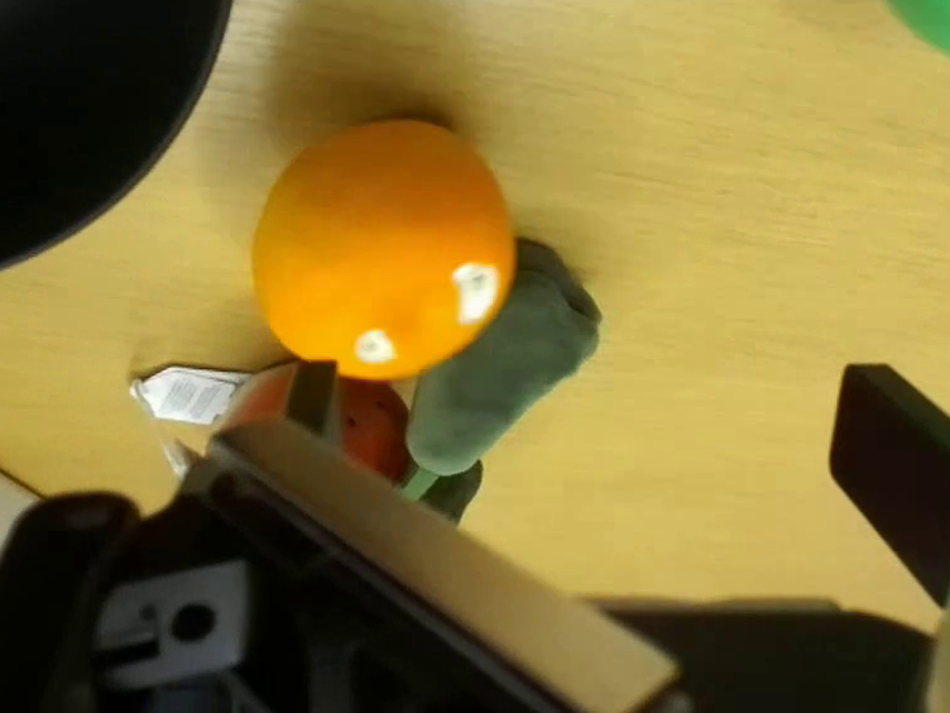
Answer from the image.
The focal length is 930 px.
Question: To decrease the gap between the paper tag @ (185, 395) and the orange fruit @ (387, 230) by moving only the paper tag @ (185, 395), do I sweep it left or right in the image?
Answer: Right.

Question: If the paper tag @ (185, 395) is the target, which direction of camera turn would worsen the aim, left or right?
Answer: Right.

